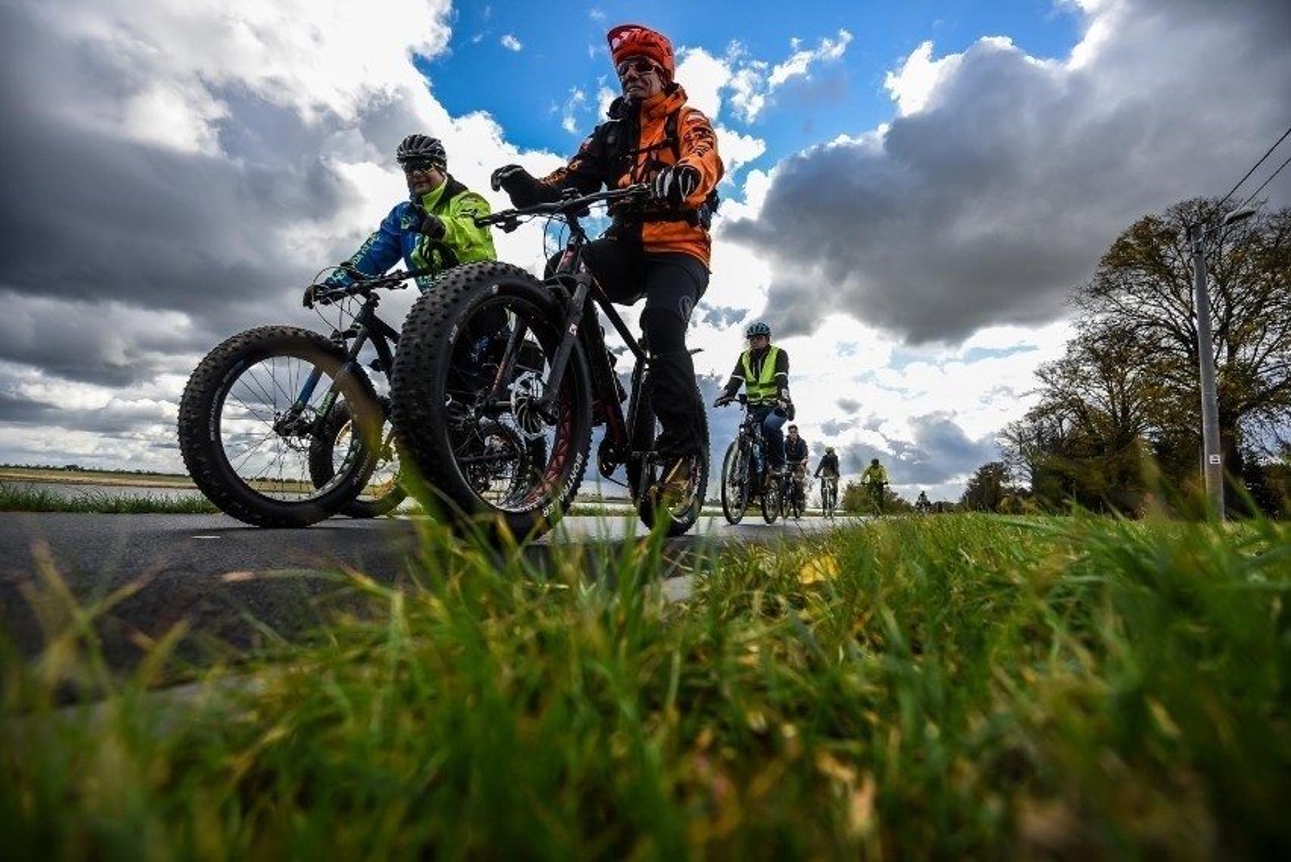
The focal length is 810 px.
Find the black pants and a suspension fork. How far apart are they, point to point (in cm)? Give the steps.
Black pants: pixel (659, 329), depth: about 277.4 cm
Suspension fork: pixel (317, 376), depth: about 296.2 cm
Gap in the image plane: about 125.8 cm
Depth gap = 296.2 - 277.4 = 18.8 cm
Straight-line distance = sqrt(gap in the image plane^2 + depth gap^2) = sqrt(125.8^2 + 18.8^2) = 127.2 cm
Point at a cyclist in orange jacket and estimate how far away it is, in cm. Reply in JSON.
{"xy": [652, 224], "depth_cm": 285.7}
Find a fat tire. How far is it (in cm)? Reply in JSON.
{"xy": [446, 388], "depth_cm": 215.3}
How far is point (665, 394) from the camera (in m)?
2.798
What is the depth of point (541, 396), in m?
2.402
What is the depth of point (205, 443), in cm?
258.7
